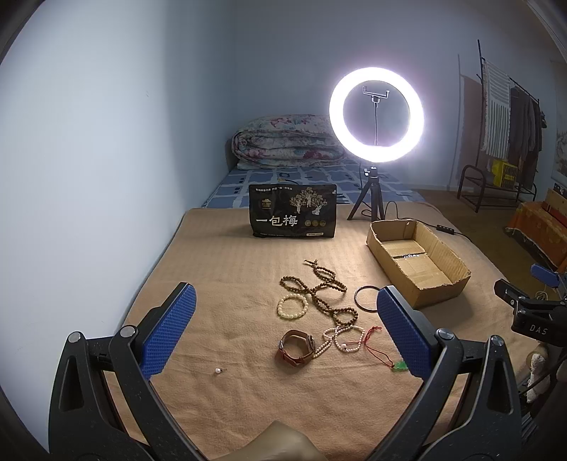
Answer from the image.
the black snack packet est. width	6 inches
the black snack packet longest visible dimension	9 inches
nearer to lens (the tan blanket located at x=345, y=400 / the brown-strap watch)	the tan blanket
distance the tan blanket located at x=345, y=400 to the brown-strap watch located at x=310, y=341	5 inches
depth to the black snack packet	23 inches
